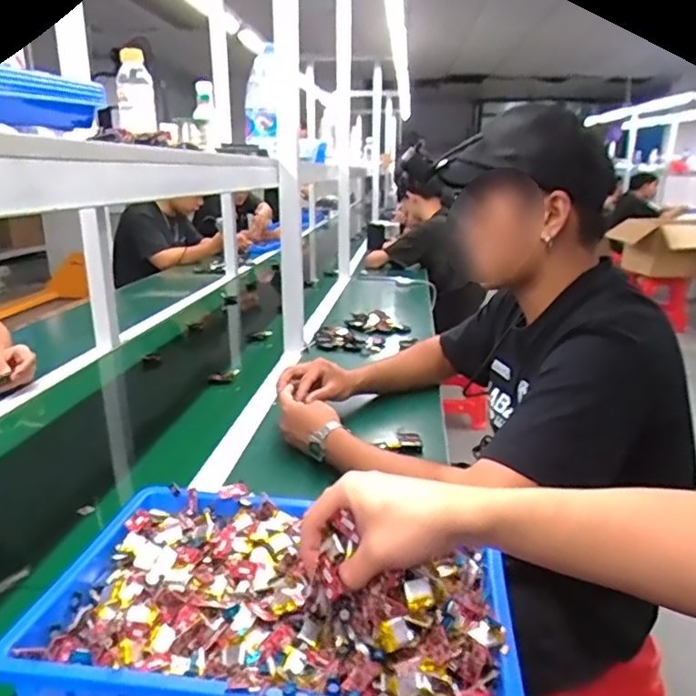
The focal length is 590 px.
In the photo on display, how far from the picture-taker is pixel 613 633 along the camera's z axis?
0.762 m

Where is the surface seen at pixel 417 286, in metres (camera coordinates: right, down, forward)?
(0.223, -0.196, 1.899)

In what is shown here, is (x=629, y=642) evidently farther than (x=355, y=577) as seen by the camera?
Yes

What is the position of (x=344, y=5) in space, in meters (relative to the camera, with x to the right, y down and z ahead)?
(-0.010, -1.073, 1.865)

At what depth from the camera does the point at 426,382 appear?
109.8cm

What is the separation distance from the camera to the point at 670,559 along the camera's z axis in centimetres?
38.4

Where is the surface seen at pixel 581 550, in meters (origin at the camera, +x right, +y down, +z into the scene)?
(0.158, 0.137, 0.402)

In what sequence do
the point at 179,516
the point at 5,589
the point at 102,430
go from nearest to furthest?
the point at 179,516, the point at 5,589, the point at 102,430

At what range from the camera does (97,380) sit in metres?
1.302

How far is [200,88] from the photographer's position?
59.40 inches

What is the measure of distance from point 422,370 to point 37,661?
778 mm

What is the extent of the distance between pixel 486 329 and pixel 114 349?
79.8 cm

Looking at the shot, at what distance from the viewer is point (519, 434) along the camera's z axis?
2.104ft

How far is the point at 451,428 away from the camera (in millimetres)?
2485

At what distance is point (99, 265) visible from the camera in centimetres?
123.4

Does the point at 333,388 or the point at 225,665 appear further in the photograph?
the point at 333,388

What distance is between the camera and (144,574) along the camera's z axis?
51.7cm

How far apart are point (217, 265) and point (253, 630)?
1813mm

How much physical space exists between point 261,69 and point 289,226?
1.186ft

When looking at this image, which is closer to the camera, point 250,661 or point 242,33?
point 250,661

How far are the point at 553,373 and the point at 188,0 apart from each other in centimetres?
193.8

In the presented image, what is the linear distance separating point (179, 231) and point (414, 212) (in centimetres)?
97.2

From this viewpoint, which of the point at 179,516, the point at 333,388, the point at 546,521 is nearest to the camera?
the point at 546,521
